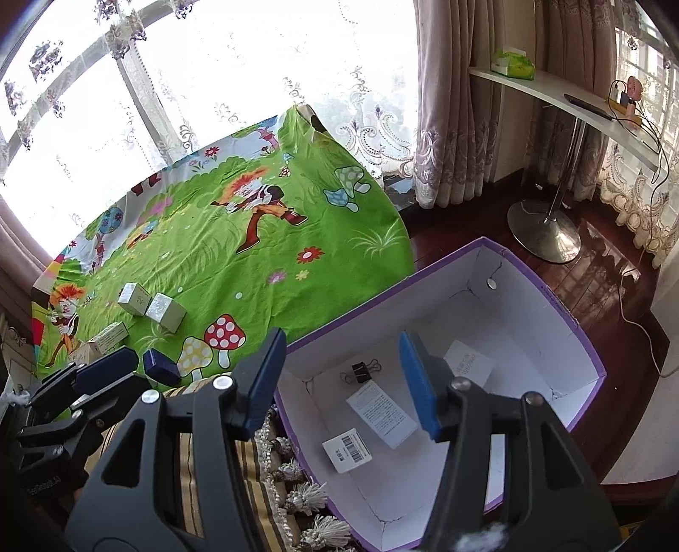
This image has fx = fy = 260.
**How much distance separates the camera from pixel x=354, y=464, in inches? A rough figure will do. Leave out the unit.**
8

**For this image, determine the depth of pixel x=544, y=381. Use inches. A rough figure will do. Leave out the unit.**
10

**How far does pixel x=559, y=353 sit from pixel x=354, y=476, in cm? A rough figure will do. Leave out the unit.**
29

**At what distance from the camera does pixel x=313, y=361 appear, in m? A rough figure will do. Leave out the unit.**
0.30

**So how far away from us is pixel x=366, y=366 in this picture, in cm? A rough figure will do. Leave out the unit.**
33

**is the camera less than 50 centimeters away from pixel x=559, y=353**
yes

